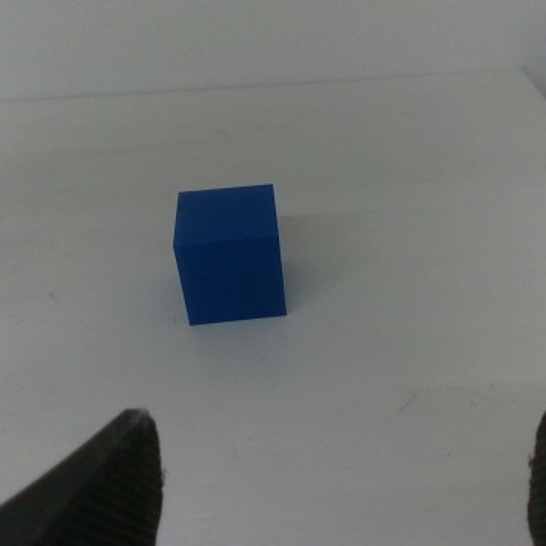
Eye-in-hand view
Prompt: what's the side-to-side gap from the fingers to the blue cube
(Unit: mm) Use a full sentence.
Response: The TCP must translate sideways to align with the blue cube, by 45 mm left.

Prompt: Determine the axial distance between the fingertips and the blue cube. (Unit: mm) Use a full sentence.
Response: Ignoring sideways offset, the blue cube is ahead of the fingertips along the gripper's axis by 212 mm.

